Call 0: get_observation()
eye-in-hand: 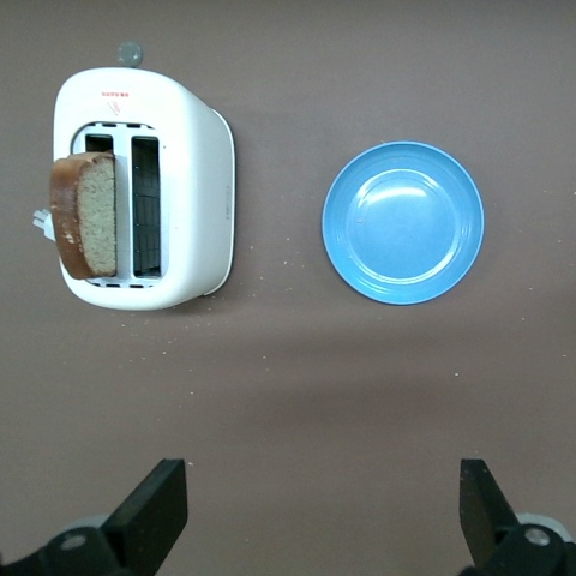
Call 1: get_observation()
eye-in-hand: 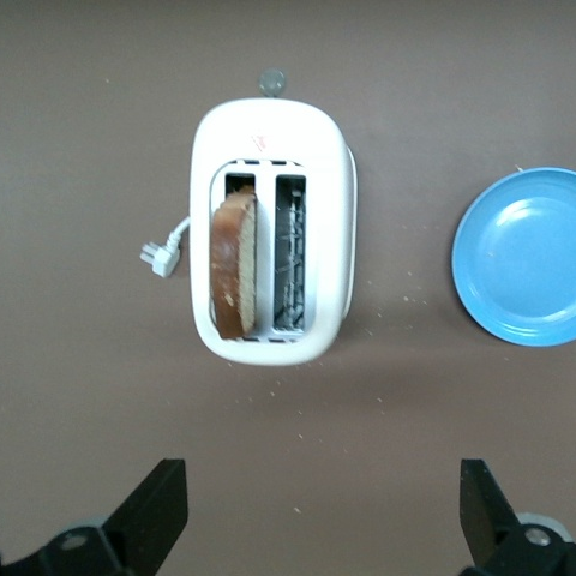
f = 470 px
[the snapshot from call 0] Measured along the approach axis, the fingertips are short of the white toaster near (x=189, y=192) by 27.9 cm.
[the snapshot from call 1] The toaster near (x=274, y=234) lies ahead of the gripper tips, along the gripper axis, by 23.1 cm.
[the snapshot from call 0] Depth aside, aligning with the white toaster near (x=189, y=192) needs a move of 14.4 cm to the left and 13.2 cm up.
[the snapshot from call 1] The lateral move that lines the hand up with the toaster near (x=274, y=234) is 5.7 cm to the left.
